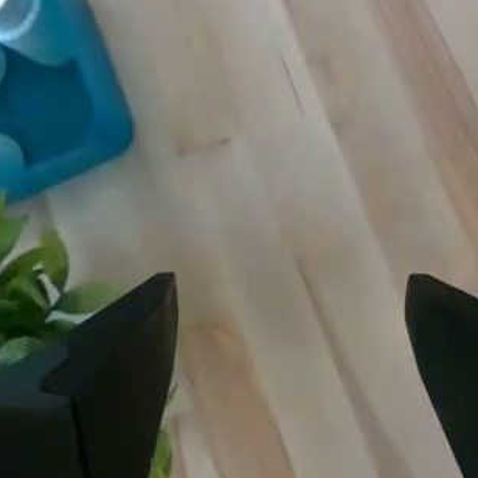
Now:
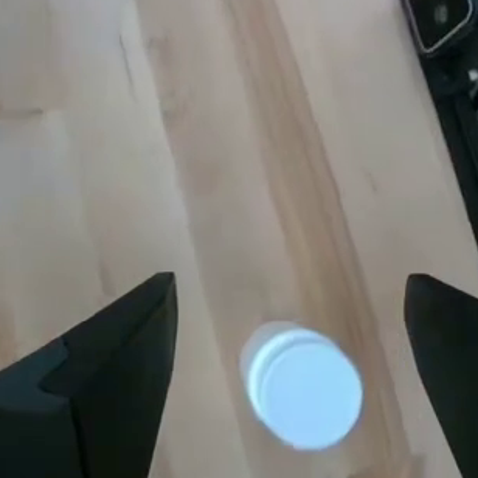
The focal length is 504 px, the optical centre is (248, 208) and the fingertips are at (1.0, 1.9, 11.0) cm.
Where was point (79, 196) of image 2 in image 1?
[271, 207]
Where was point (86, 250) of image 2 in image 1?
[284, 253]
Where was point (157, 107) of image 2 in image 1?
[325, 119]
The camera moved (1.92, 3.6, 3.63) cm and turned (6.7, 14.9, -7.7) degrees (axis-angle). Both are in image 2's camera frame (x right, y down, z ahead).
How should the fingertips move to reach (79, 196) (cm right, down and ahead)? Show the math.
Same point in image 1: (271, 207)
Lens distortion: small
Corrected for the turn = (271, 207) rotated by (-6.7, -14.9, 7.7) degrees = (134, 261)
Shift in y = 261 - 196 = 65 px
Pixels from centre = 261 - 208 = 53 px
Depth = (focal length · move down - pixels from centre · move ahead) / shift = (504 · 3.6 - 53 · 3.63) / 65 = (1814.4 - 192.39) / 65 = 1622.01 / 65 = 25.0 cm
Right of the camera = (x - centre x) · depth / focal length = (79 - 248) · 25.0 / 504 = -8.4 cm
Down from the camera = (y - centre y) · depth / focal length = (196 - 208) · 25.0 / 504 = -0.6 cm
Offset = (right, down, depth) - fingertips = (-8.4, -0.6, 25.0) - (1.0, 1.9, 11.0) = (-9.4, -2.5, 14.0) cm
Is that point where the fingertips would close? no
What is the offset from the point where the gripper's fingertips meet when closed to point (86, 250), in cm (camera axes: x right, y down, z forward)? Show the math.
Same point in image 1: (284, 253)
Lens distortion: small
Corrected for the turn = (284, 253) rotated by (-6.7, -14.9, 7.7) degrees = (141, 310)
Shift in y = 310 - 250 = 60 px
Pixels from centre = 310 - 208 = 102 px
Depth = (focal length · move down - pixels from centre · move ahead) / shift = (504 · 3.6 - 102 · 3.63) / 60 = (1814.4 - 370.26) / 60 = 1444.14 / 60 = 24.1 cm
Right of the camera = (x - centre x) · depth / focal length = (86 - 248) · 24.1 / 504 = -7.7 cm
Down from the camera = (y - centre y) · depth / focal length = (250 - 208) · 24.1 / 504 = 2.0 cm
Offset = (right, down, depth) - fingertips = (-7.7, 2.0, 24.1) - (1.0, 1.9, 11.0) = (-8.7, 0.1, 13.1) cm
Is that point where the fingertips would close? no
